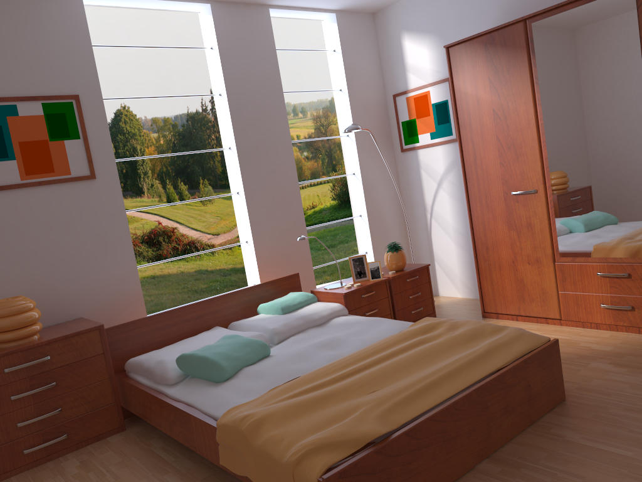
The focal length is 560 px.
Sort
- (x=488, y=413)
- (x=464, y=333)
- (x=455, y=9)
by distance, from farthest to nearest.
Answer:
(x=455, y=9), (x=464, y=333), (x=488, y=413)

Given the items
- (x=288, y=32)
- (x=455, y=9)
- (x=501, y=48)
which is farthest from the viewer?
(x=288, y=32)

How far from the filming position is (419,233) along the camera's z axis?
16.7 ft

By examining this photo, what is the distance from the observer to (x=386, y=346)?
275 cm

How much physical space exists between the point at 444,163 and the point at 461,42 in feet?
3.71

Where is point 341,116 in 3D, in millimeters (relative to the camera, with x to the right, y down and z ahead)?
(179, -1096, 4896)

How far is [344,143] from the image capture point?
4932 millimetres

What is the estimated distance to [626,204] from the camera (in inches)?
126

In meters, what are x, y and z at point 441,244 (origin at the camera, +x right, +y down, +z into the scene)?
(1.06, 0.03, 4.91)

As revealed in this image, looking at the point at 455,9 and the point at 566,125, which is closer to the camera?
the point at 566,125

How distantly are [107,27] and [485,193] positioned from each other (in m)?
4.11

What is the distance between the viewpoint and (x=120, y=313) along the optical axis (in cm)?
353

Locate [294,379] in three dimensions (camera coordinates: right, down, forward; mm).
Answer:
(-118, 627, 2521)

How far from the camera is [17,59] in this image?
126 inches

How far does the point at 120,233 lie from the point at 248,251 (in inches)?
39.9

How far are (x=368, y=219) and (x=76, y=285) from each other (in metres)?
2.48

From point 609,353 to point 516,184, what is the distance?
122cm

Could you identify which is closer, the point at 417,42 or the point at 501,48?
the point at 501,48

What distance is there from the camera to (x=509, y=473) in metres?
2.10

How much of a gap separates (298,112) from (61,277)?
388 cm

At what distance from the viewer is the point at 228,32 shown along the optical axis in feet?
13.3

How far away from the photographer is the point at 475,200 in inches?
157

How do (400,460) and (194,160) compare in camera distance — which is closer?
(400,460)
